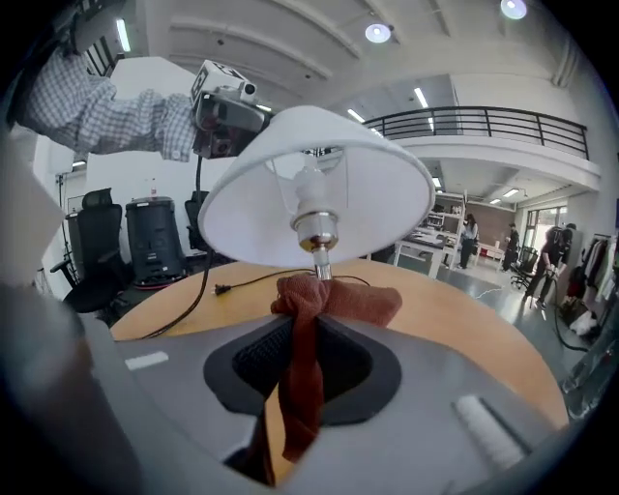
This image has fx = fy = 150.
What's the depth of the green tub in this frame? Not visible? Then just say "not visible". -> not visible
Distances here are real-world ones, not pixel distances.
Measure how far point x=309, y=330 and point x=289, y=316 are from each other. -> about 17 mm
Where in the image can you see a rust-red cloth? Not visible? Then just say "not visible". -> x=309, y=320
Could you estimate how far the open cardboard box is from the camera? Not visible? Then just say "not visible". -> not visible
